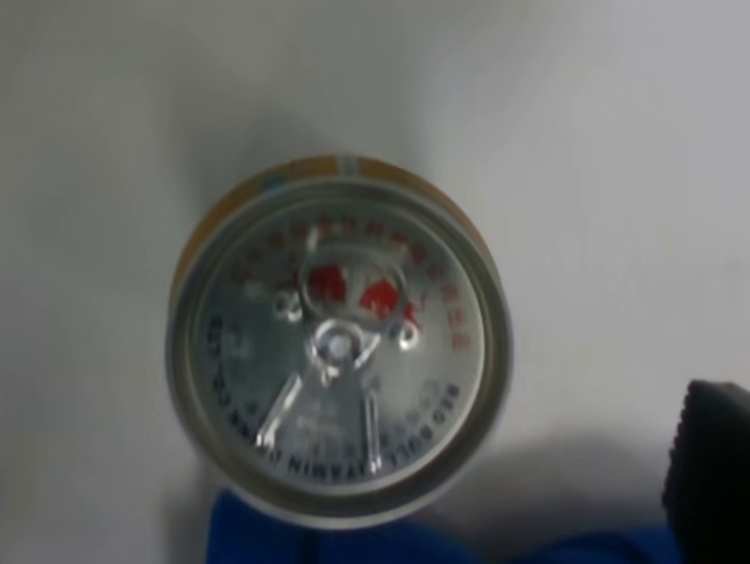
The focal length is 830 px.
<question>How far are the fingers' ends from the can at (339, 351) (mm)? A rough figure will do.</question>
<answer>approx. 23 mm</answer>
